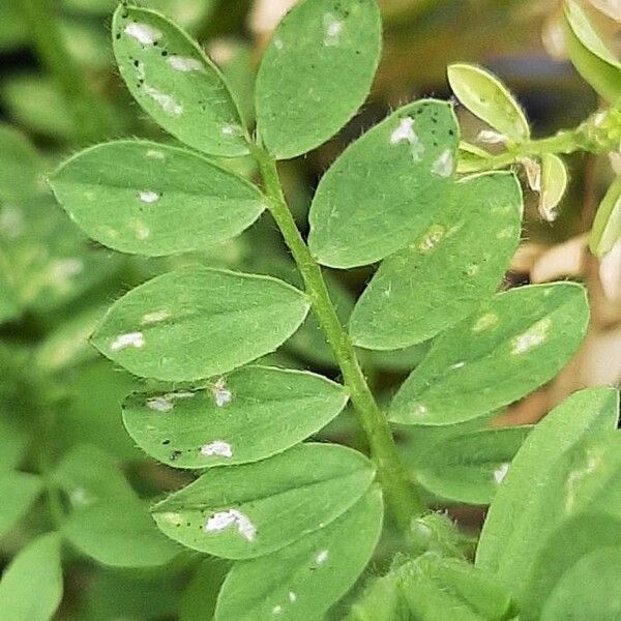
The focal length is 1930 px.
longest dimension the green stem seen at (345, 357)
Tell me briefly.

Looks like 0.020 m.

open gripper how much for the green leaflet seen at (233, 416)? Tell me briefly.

Just about 0.004 m.

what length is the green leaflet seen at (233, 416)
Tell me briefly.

About 0.010 m.

